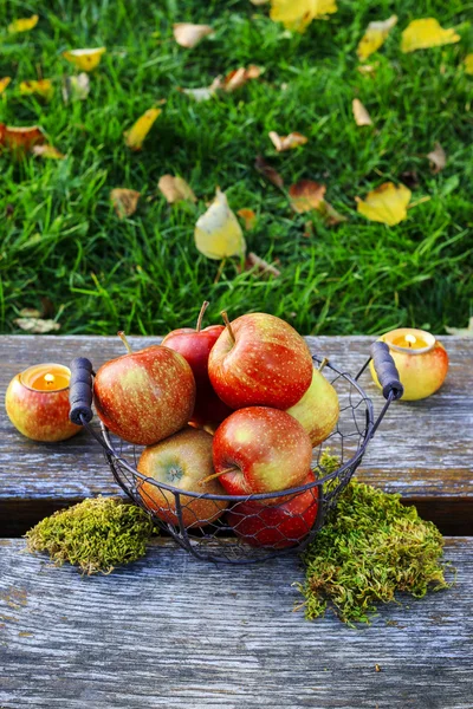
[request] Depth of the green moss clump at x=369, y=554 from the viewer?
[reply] Around 0.90 m
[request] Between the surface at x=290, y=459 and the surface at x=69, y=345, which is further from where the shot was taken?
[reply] The surface at x=69, y=345
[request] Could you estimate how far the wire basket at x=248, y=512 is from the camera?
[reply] Around 0.89 m
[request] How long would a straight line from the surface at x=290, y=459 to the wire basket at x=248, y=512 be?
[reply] Around 0.06 m
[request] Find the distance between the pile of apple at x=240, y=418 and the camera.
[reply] Around 0.88 m
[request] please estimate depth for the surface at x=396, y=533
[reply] Around 0.91 m
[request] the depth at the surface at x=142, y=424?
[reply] Around 0.90 m
